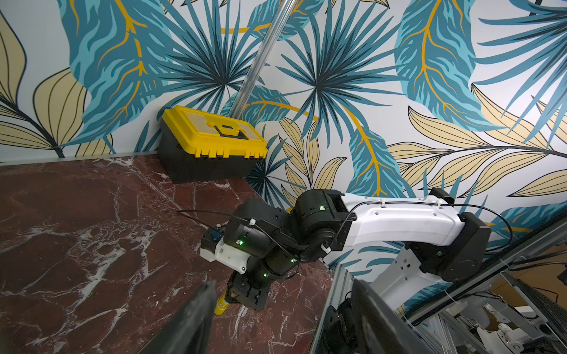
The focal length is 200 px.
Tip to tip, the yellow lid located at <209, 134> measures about 355 mm.
